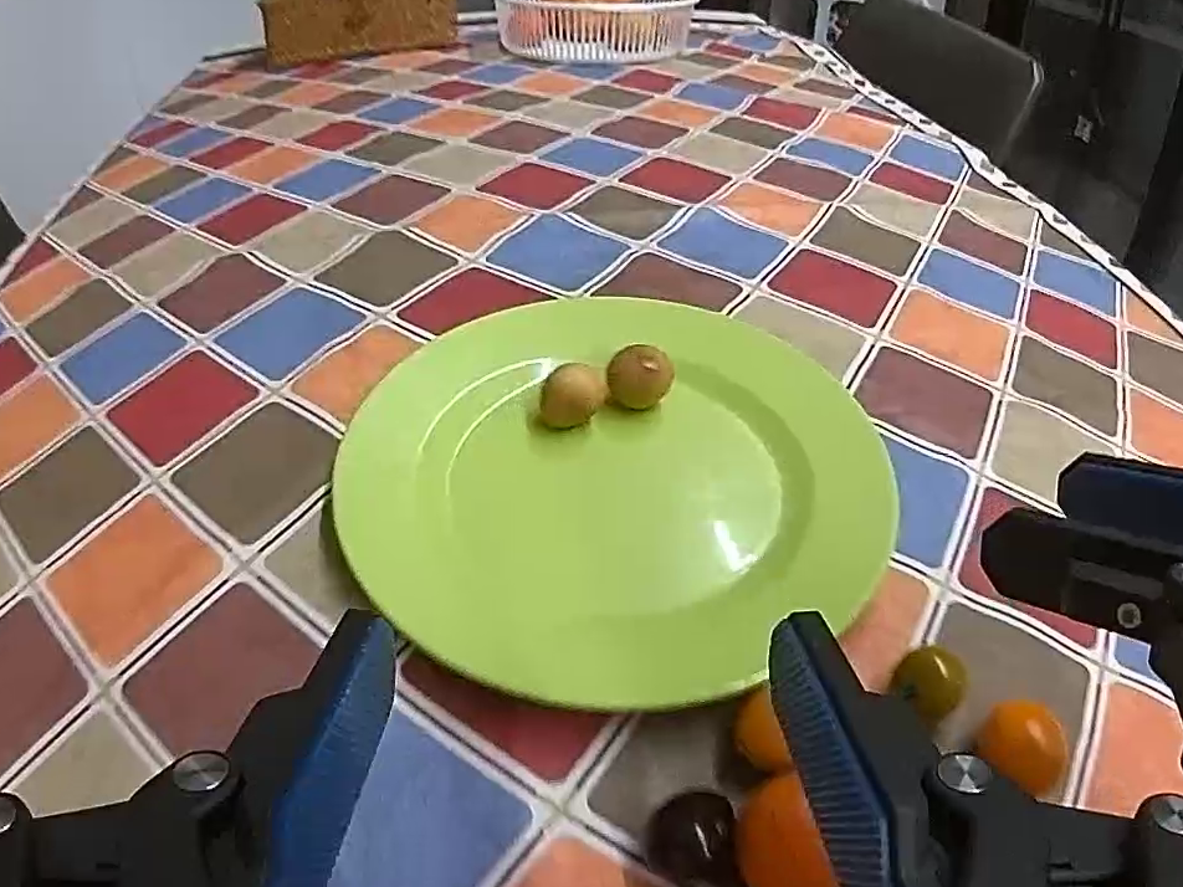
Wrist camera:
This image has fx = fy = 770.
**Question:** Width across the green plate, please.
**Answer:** 216 millimetres.

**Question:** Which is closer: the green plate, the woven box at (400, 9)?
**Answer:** The green plate.

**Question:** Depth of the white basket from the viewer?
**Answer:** 820 millimetres.

